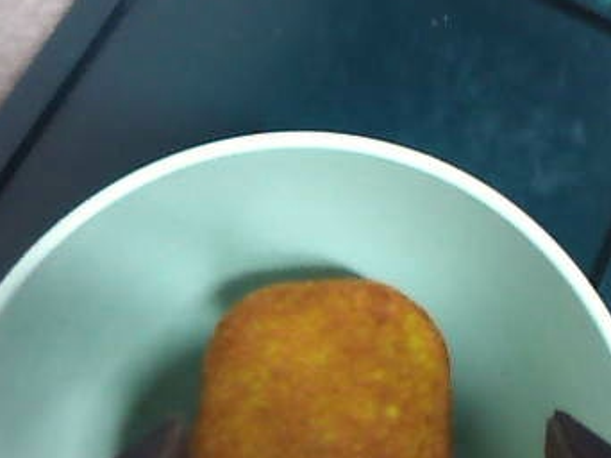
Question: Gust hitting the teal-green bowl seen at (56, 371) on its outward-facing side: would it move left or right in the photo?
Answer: right

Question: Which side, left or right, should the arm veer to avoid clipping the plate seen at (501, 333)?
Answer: left

